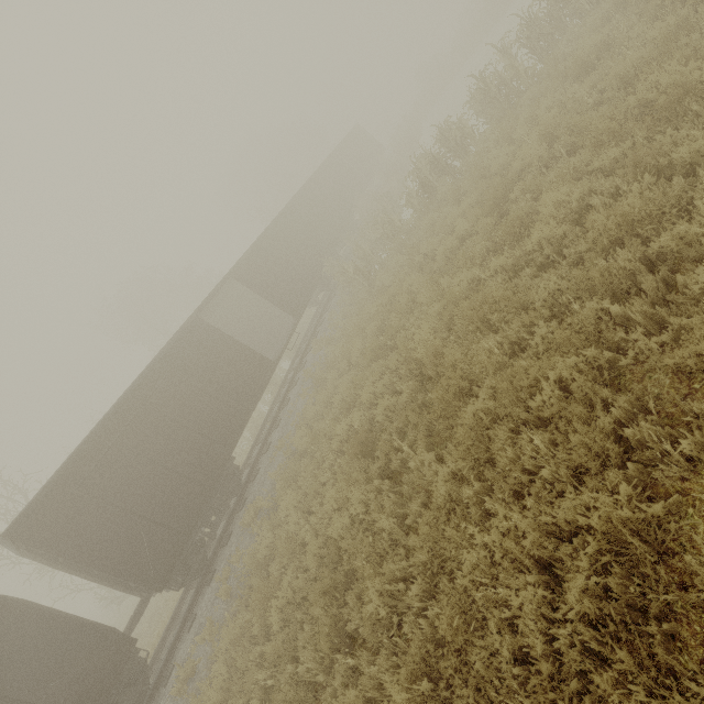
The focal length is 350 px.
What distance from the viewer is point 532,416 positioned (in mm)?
4141

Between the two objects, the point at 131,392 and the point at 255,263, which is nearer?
the point at 131,392

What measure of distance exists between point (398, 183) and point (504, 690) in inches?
954

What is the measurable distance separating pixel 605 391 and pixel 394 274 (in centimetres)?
928

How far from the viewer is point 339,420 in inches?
364

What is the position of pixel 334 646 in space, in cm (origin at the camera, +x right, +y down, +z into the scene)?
(-23, 391, 467)

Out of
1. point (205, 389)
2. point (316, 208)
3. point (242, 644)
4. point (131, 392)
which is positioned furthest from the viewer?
point (316, 208)

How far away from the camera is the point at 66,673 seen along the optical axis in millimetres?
7242

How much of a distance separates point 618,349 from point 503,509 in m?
2.14

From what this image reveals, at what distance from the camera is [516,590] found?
327 cm

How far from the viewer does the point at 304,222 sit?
2036 cm

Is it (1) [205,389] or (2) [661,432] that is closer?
(2) [661,432]

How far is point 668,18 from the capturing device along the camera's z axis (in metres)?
5.79

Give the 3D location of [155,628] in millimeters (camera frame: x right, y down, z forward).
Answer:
(-7461, 10512, 13375)

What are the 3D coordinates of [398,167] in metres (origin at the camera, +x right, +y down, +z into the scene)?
(3.44, -13.58, 25.94)

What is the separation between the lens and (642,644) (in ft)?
8.29

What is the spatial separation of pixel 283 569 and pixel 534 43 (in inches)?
668

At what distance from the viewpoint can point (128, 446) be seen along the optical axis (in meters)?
9.89

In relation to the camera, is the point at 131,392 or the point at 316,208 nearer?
the point at 131,392

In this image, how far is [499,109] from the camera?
11.7 meters

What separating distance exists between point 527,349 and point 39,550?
1160 centimetres

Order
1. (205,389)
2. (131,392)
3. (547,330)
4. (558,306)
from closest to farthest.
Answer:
(547,330), (558,306), (131,392), (205,389)
